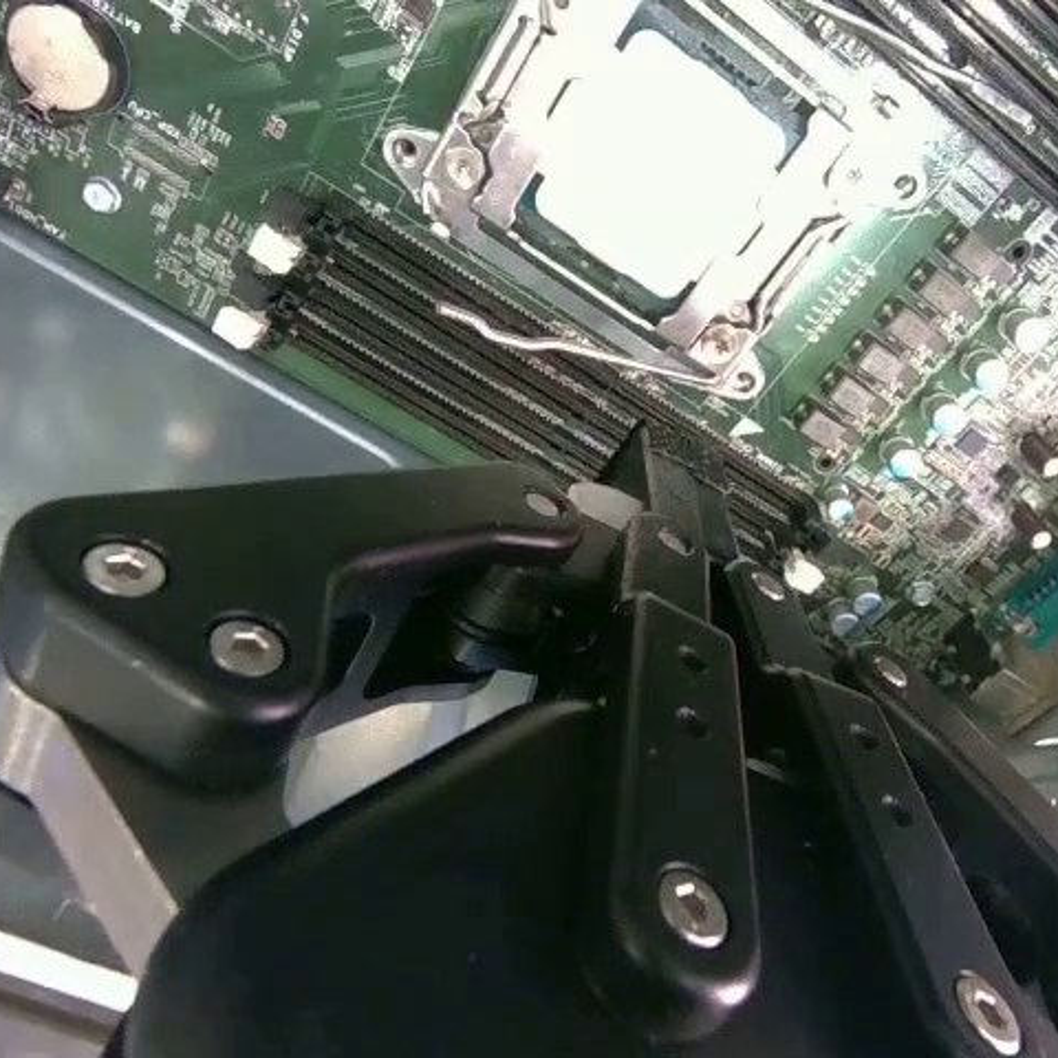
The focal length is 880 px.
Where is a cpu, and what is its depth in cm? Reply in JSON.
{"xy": [653, 144], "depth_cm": 18.2}
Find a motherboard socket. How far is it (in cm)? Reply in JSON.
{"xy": [481, 166], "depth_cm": 18.7}
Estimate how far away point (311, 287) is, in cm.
20.0
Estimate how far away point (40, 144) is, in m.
0.192
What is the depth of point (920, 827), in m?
0.086
